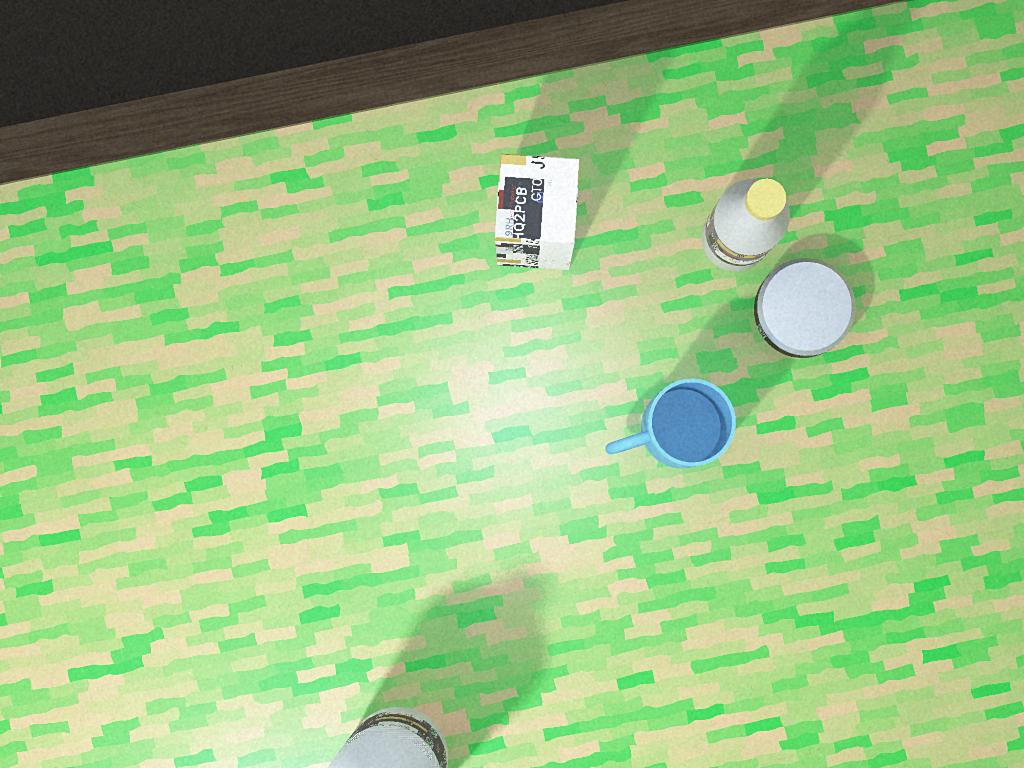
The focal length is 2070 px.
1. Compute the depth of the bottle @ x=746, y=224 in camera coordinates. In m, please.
1.65 metres
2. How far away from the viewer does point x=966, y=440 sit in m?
1.81 metres
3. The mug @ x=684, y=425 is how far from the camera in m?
1.81 metres
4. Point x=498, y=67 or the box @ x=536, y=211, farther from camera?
Point x=498, y=67
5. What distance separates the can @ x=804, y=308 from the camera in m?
1.79 metres
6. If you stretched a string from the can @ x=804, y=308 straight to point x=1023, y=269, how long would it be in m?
0.20 metres
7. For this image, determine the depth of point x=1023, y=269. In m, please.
1.82 metres
